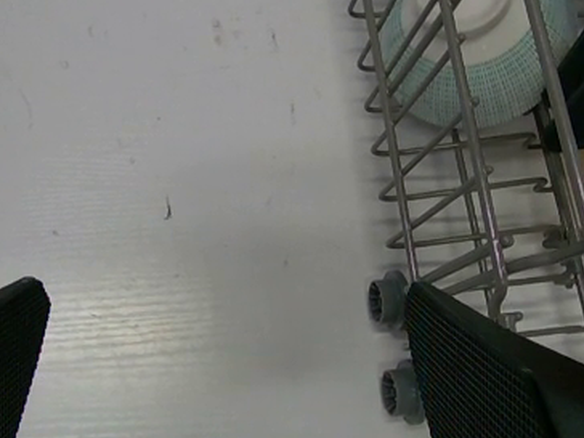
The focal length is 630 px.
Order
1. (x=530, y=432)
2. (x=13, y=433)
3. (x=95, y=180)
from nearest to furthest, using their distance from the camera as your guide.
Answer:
1. (x=530, y=432)
2. (x=13, y=433)
3. (x=95, y=180)

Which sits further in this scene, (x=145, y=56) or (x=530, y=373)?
(x=145, y=56)

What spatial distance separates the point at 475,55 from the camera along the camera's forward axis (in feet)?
1.099

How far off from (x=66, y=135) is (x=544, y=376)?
359 millimetres

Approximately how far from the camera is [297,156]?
1.358 feet

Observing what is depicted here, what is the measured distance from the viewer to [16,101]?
1.291ft

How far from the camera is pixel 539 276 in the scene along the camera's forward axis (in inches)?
15.83

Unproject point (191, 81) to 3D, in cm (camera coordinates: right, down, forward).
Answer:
(-6.8, -9.3, 41.8)

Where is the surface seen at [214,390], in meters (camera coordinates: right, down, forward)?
(-0.046, 0.100, 0.362)

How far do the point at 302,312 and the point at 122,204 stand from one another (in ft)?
0.425

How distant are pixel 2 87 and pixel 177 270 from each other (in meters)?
0.167

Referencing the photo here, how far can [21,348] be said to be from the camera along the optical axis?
131mm

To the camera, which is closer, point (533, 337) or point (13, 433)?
point (13, 433)

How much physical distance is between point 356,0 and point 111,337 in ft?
0.870

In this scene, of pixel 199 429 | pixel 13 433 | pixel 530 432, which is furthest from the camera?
pixel 199 429

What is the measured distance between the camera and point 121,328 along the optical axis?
36.4 centimetres

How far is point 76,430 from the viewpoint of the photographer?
0.343m

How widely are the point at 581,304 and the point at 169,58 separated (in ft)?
1.017

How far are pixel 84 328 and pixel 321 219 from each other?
0.526 feet

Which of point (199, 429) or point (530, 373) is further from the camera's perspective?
point (199, 429)

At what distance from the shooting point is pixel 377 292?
0.384m

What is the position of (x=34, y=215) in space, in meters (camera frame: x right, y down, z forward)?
(-0.158, -0.002, 0.374)

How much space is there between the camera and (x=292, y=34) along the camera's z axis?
44.1 cm
